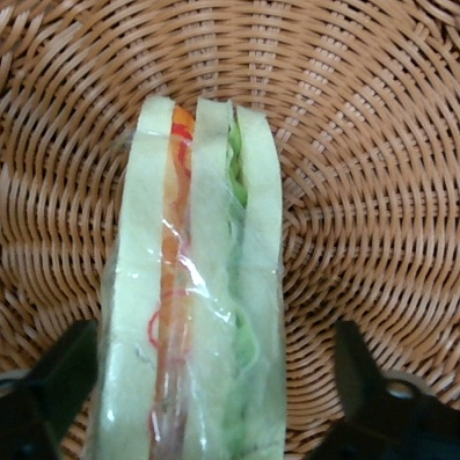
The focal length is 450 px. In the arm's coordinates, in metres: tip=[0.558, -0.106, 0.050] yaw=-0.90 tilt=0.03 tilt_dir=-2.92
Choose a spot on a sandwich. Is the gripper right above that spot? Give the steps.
Sandwich: at (197, 299)
Where the gripper would land: (218, 331)
Error right in the image ≈ -0.003 m
Error up in the image ≈ 0.029 m
Image right, in the arm's axes = (cos(yaw), sin(yaw)) = (cos(-0.90), sin(-0.90)) = (0.622, -0.783)
Image up, in the arm's axes = (-sin(yaw), cos(yaw)) = (0.783, 0.622)
Move = error right * image right + error up * image up = -0.003 * (0.622, -0.783) + 0.029 * (0.783, 0.622) = (0.021, 0.020) m
Goal = tip + move = (0.558, -0.106) + (0.021, 0.020) = (0.579, -0.086) m
Length of the move = sqrt(0.021^2 + 0.020^2) = 0.029 m
Lined up (within 0.02 m)? 0.029 >= 0.02, so no
